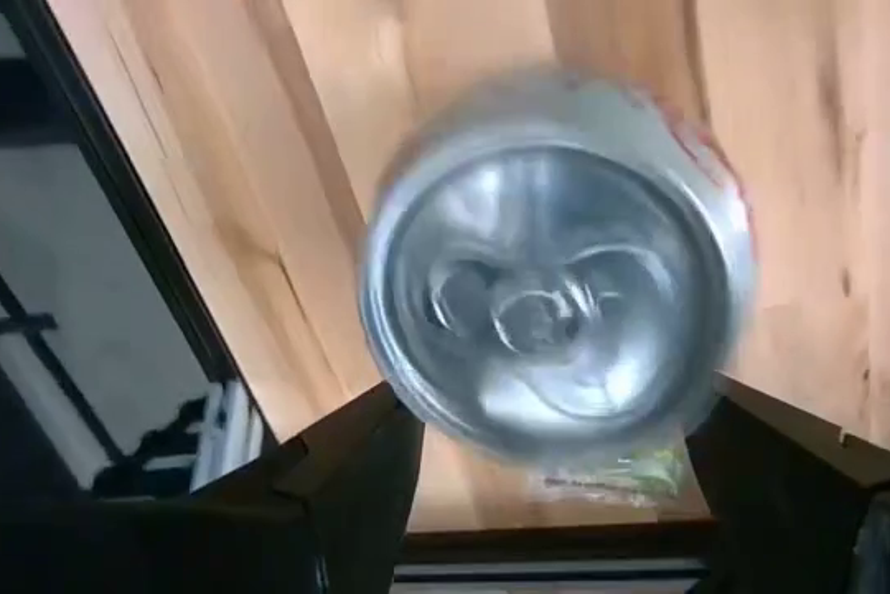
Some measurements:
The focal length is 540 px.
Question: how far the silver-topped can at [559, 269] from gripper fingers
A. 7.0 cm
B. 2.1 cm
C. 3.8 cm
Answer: C

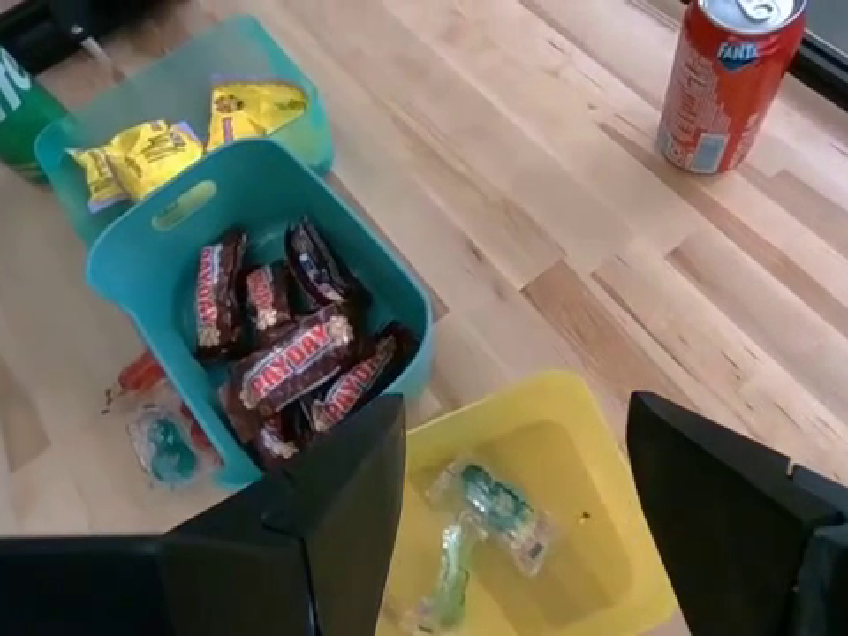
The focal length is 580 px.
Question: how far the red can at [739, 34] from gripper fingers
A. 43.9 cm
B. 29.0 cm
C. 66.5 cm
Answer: B

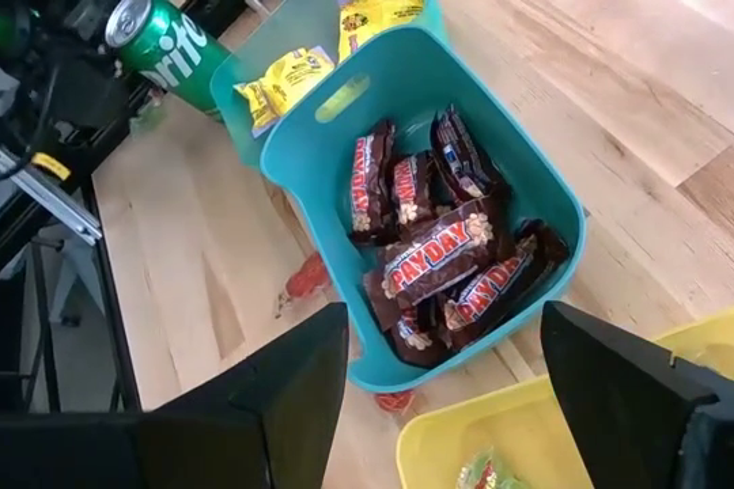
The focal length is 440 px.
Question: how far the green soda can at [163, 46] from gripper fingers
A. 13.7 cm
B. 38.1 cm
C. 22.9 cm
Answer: B

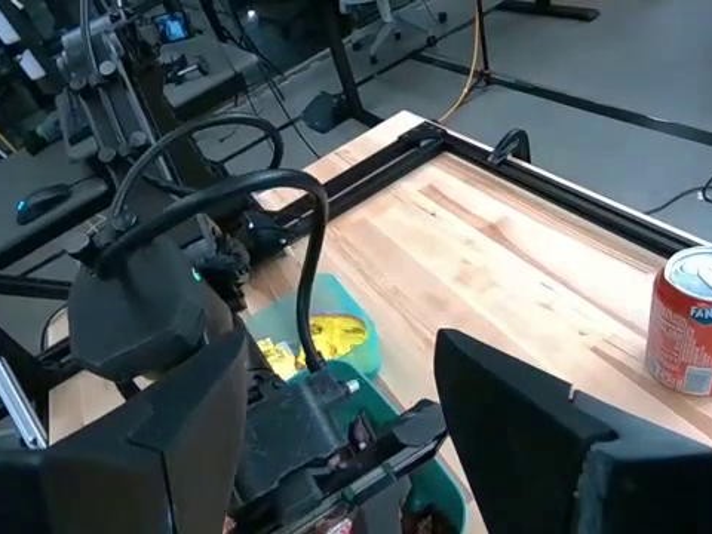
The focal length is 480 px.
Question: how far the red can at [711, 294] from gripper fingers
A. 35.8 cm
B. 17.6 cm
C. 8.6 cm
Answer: A

